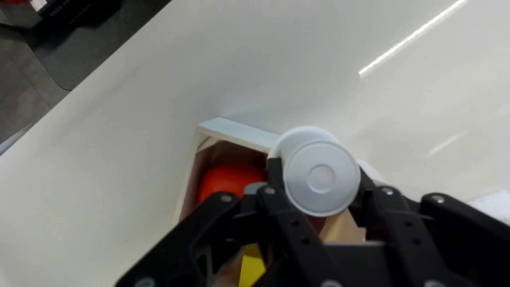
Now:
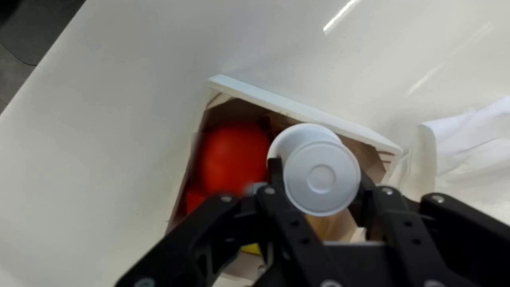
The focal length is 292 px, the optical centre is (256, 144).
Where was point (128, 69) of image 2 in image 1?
[144, 110]
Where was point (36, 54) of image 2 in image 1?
[72, 81]
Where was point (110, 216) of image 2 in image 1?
[102, 237]
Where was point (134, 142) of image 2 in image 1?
[137, 174]
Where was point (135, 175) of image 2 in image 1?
[132, 203]
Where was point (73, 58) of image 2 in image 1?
[100, 93]
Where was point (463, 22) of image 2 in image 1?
[459, 116]
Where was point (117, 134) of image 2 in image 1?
[124, 164]
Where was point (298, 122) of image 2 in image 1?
hidden
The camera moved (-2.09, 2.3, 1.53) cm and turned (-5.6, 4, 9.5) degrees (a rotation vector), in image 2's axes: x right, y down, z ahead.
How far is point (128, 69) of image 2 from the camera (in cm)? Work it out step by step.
Same point in image 1: (144, 110)
Lens distortion: small
Corrected for the turn = (144, 110) rotated by (5.6, -4, -9.5) degrees = (112, 101)
Shift in y = 101 - 69 = 32 px
Pixels from centre = 101 - 144 = -43 px
Depth = (focal length * move down - pixels from centre * move ahead) / shift = (292 * 2.3 - (-43) * 1.53) / 32 = (671.6 - (-65.79)) / 32 = 737.39 / 32 = 23.0 cm
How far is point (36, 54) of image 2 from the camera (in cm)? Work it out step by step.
Same point in image 1: (72, 81)
Lens distortion: small
Corrected for the turn = (72, 81) rotated by (5.6, -4, -9.5) degrees = (27, 82)
Shift in y = 82 - 54 = 28 px
Pixels from centre = 82 - 144 = -62 px
Depth = (focal length * move down - pixels from centre * move ahead) / shift = (292 * 2.3 - (-62) * 1.53) / 28 = (671.6 - (-94.86)) / 28 = 766.46 / 28 = 27.4 cm
